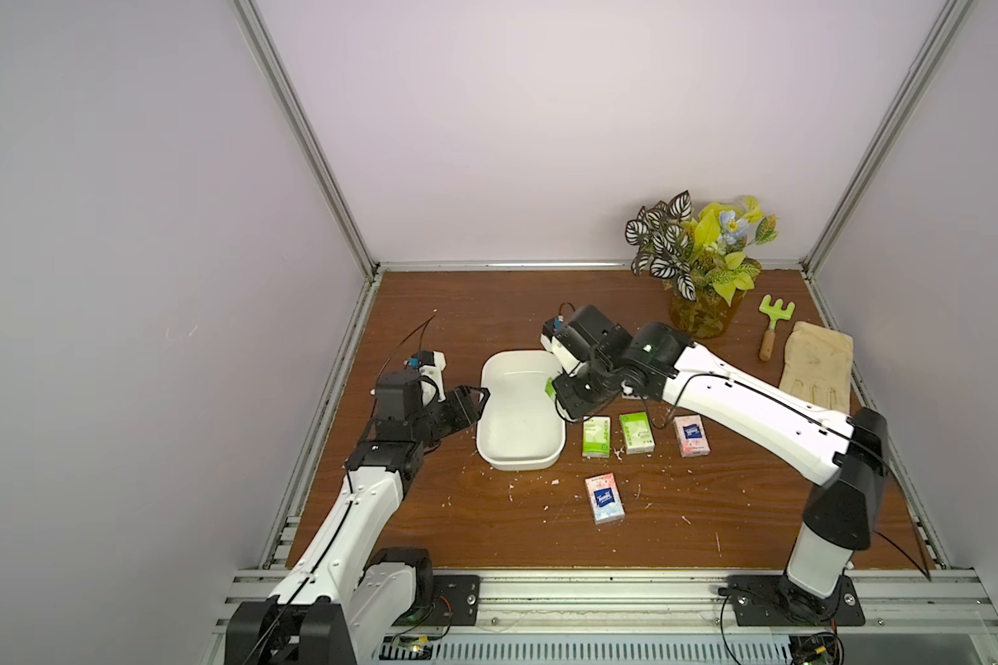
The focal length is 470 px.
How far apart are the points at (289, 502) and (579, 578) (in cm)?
58.3
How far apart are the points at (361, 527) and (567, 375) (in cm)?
31.6
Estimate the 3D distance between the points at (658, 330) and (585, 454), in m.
0.44
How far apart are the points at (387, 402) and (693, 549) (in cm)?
56.9
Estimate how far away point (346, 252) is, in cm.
119.1
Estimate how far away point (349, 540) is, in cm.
48.3
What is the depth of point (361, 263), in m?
1.24
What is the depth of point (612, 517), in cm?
81.4
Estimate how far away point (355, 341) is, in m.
1.12
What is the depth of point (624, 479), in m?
0.88
